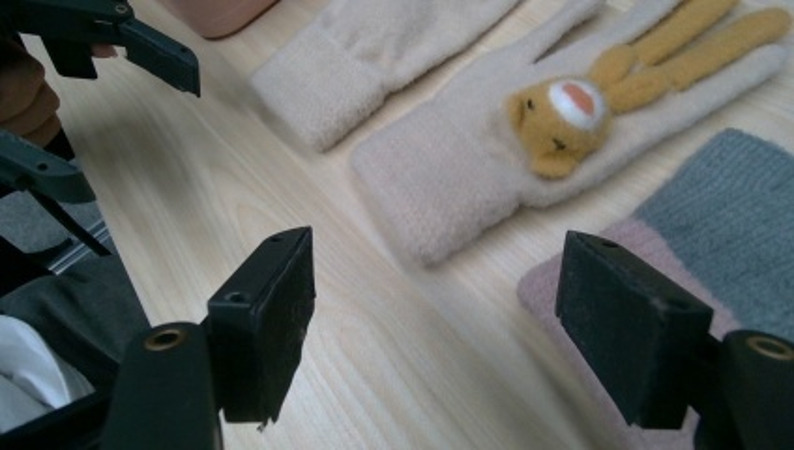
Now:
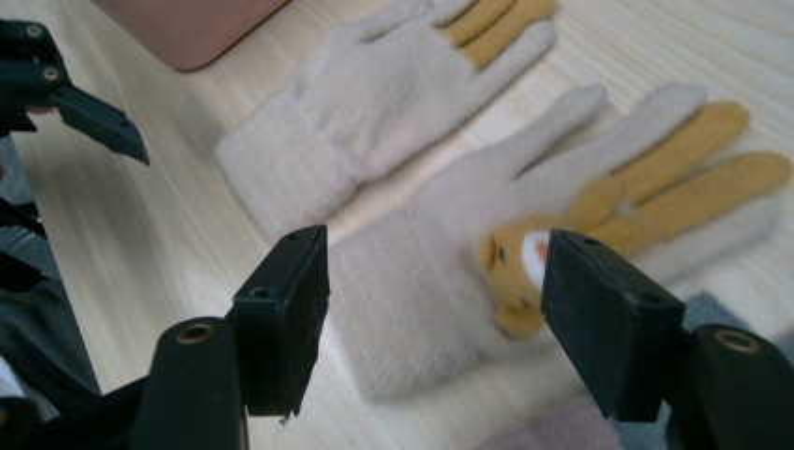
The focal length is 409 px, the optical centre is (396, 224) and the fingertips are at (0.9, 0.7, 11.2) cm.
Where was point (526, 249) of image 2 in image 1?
[553, 92]
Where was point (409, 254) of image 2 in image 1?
[440, 130]
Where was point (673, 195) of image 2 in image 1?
[683, 54]
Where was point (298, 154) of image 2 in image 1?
[329, 71]
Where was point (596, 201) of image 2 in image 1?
[612, 64]
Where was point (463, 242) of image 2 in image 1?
[491, 112]
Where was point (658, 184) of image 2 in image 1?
[667, 47]
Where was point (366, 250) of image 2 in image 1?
[399, 133]
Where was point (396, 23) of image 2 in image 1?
out of view
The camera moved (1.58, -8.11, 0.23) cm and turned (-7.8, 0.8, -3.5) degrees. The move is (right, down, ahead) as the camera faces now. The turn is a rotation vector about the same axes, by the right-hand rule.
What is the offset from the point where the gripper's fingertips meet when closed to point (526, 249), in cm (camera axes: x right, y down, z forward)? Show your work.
Match in image 1: (553, 92)
Lens distortion: small
With the camera's turn undone = (553, 92) rotated by (7.8, -0.8, 3.5) degrees = (565, 39)
Shift in y = 39 - 249 = -210 px
Pixels from centre = 39 - 224 = -185 px
Depth = (focal length · move down - pixels from centre · move ahead) / shift = (409 · (-8.11) - (-185) · 0.23) / (-210) = (-3316.99 - (-42.55)) / (-210) = -3274.44 / (-210) = 15.6 cm
Right of the camera = (x - centre x) · depth / focal length = (526 - 396) · 15.6 / 409 = 5.0 cm
Down from the camera = (y - centre y) · depth / focal length = (249 - 224) · 15.6 / 409 = 1.0 cm
Offset = (right, down, depth) - fingertips = (5.0, 1.0, 15.6) - (0.9, 0.7, 11.2) = (4.1, 0.3, 4.4) cm
Between the fingers? no
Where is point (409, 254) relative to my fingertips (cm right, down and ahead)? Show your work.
Match in image 1: (440, 130)
Lens distortion: small
With the camera's turn undone = (440, 130) rotated by (7.8, -0.8, 3.5) degrees = (444, 72)
Shift in y = 72 - 254 = -182 px
Pixels from centre = 72 - 224 = -152 px
Depth = (focal length · move down - pixels from centre · move ahead) / shift = (409 · (-8.11) - (-152) · 0.23) / (-182) = (-3316.99 - (-34.96)) / (-182) = -3282.03 / (-182) = 18.0 cm
Right of the camera = (x - centre x) · depth / focal length = (409 - 396) · 18.0 / 409 = 0.6 cm
Down from the camera = (y - centre y) · depth / focal length = (254 - 224) · 18.0 / 409 = 1.3 cm
Offset = (right, down, depth) - fingertips = (0.6, 1.3, 18.0) - (0.9, 0.7, 11.2) = (-0.3, 0.6, 6.8) cm
Between the fingers? no
